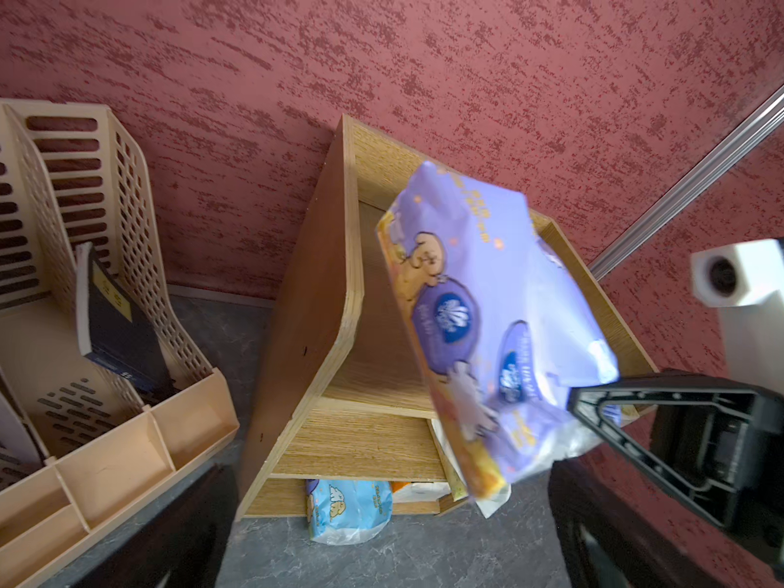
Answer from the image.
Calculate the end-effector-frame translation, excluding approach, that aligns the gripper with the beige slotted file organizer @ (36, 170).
left 34.0 centimetres, up 4.4 centimetres
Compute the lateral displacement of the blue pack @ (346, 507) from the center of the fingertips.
left 6.2 centimetres
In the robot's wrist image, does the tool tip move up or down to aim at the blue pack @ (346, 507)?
down
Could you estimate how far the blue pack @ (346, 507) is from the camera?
43.3 centimetres
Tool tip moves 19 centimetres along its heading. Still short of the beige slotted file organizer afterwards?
yes
